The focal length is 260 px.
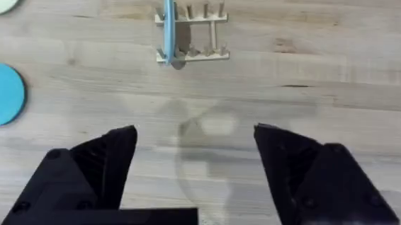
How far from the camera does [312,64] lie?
0.467 m

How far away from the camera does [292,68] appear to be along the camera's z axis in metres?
0.466

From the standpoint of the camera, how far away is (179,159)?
462 mm

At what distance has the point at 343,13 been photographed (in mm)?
468

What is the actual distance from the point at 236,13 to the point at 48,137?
407 millimetres

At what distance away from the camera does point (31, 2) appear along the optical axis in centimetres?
46.4

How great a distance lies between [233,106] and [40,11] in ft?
1.285

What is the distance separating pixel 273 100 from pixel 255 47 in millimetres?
99

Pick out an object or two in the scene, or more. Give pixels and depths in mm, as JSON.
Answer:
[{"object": "rack", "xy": [192, 36], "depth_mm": 465}]

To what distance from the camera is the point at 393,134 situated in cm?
46.6

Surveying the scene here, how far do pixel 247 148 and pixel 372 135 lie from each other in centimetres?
22.1

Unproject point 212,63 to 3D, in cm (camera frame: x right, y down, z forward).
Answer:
(2.2, -8.8, 46.5)

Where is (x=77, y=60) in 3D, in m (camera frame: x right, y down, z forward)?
(-0.223, -0.095, 0.463)

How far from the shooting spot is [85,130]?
461mm

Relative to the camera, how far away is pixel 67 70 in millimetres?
463
